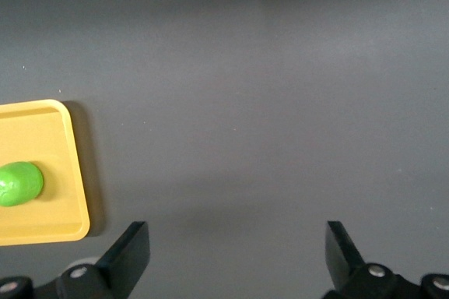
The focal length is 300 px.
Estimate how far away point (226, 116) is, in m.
0.528
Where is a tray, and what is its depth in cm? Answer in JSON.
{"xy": [74, 187], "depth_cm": 57.0}
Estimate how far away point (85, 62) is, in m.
0.540
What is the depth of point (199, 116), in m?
0.533
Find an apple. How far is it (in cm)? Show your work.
Position in the image: (19, 183)
Endpoints: (21, 162), (21, 203)
Span in pixels = 203 - 162 = 41 px
True span ≈ 7.4 cm
Depth = focal length · true span / span in pixels = 300 · 7.4 / 41 = 54.1 cm
